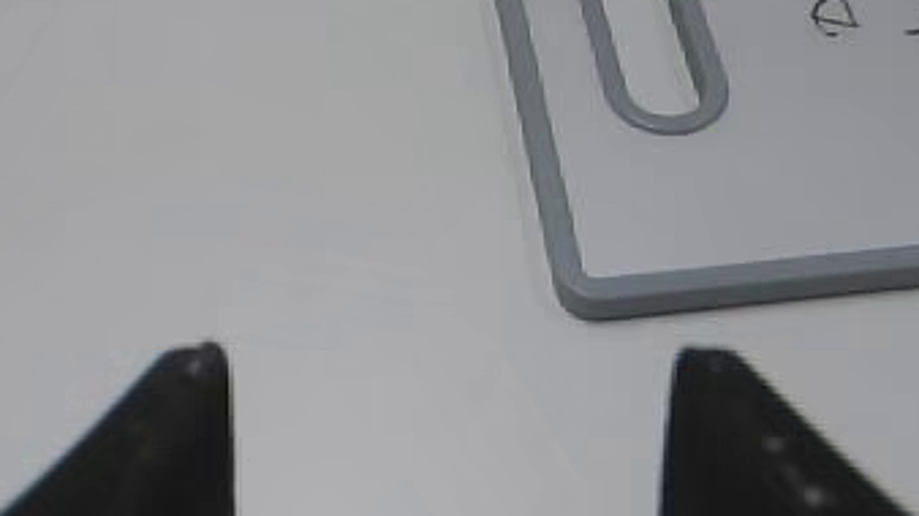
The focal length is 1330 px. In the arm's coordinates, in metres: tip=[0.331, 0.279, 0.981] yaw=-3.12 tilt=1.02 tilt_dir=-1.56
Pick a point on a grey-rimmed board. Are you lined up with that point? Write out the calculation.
Grey-rimmed board: at (686, 281)
Spot straight below the gripper: below the image
Gap right in the image ≈ 0.076 m
Gap up in the image ≈ 0.145 m
Image right, in the arm's axes = (cos(yaw), sin(yaw)) = (cos(-3.12), sin(-3.12)) = (-1.000, -0.022)
Image up, in the arm's axes = (-sin(yaw), cos(yaw)) = (0.022, -1.000)
Move = gap right × image right + gap up × image up = 0.076 × (-1.000, -0.022) + 0.145 × (0.022, -1.000) = (-0.073, -0.147) m
Goal = tip + move = (0.331, 0.279) + (-0.073, -0.147) = (0.258, 0.132) m
Length of the move = √((-0.073)² + (-0.147)²) = 0.164 m
Lined up (within 0.02 m)? 0.164 ≥ 0.02, so no
